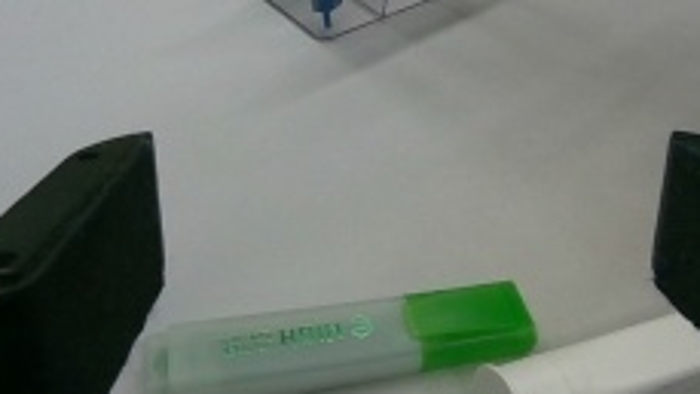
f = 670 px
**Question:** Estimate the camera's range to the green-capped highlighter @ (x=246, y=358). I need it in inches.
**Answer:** 7.5 inches

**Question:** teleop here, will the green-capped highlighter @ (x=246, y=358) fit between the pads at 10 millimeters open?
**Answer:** No

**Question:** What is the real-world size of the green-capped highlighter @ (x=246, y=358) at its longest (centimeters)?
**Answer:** 11.9 centimeters

